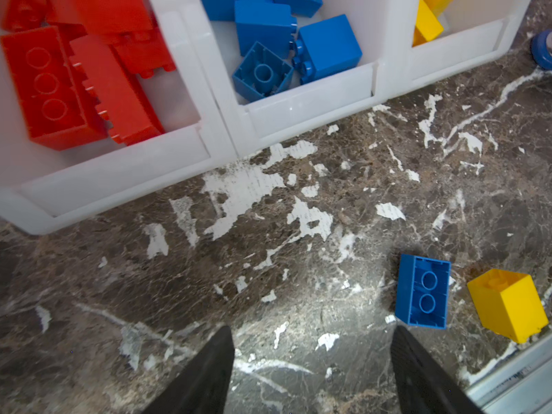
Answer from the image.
If a pointer landed on the blue lego at (327, 50) when it was meant for the blue brick at (424, 275), which direction would correct it, right or left? right
Is pulling the blue lego at (327, 50) to the right in the photo a way to move it away from the blue brick at (424, 275)? no
